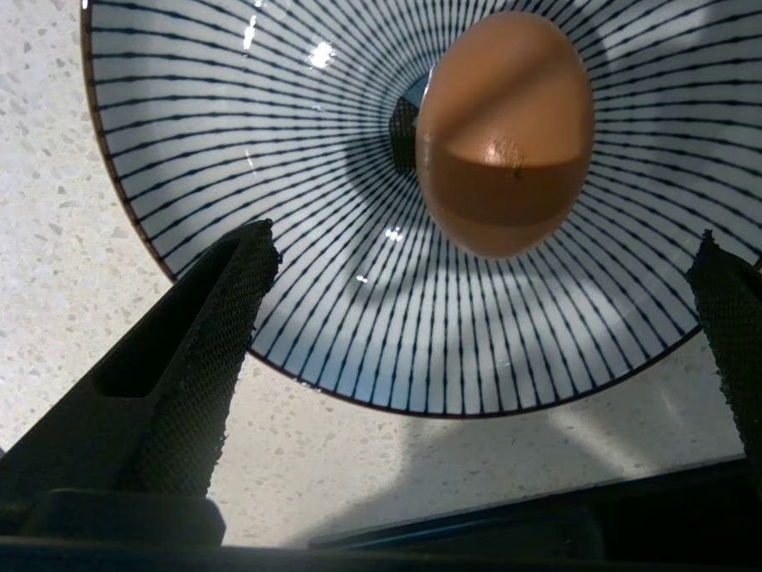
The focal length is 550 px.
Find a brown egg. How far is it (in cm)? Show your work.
Pixel: (507, 114)
Opposite edges: (504, 13), (504, 256)
Apparent span = 256 − 13 = 243 px
Actual span ≈ 5.3 cm
Distance = focal length × actual span / apparent span = 550 × 5.3 / 243 = 12.0 cm
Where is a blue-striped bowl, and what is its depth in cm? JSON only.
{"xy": [254, 68], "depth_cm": 14.5}
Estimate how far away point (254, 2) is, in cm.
13.7
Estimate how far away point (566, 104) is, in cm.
11.2
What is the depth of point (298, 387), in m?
0.21
